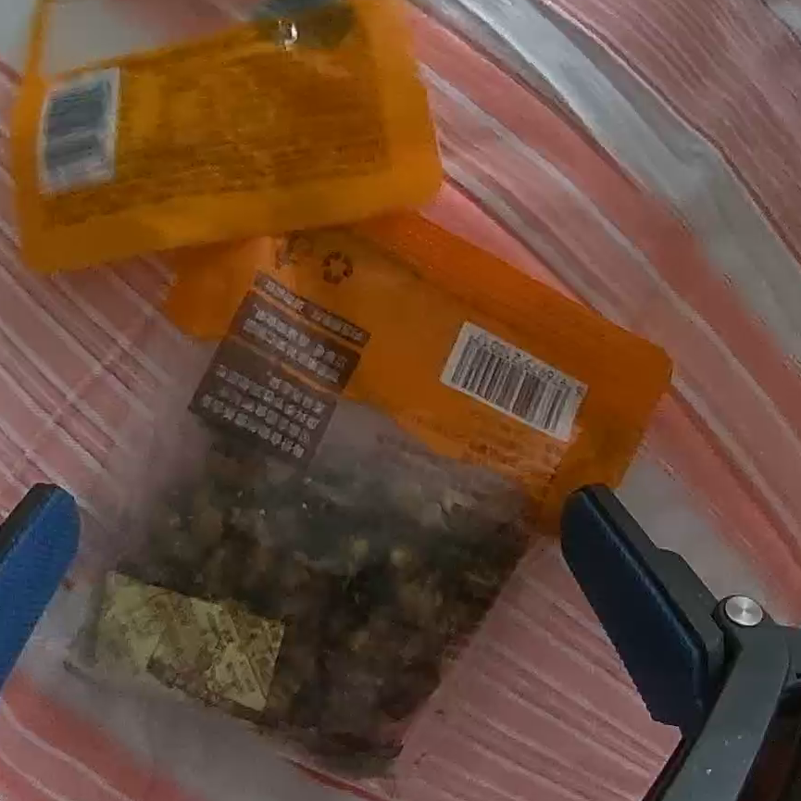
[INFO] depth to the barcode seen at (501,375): 0.13 m.
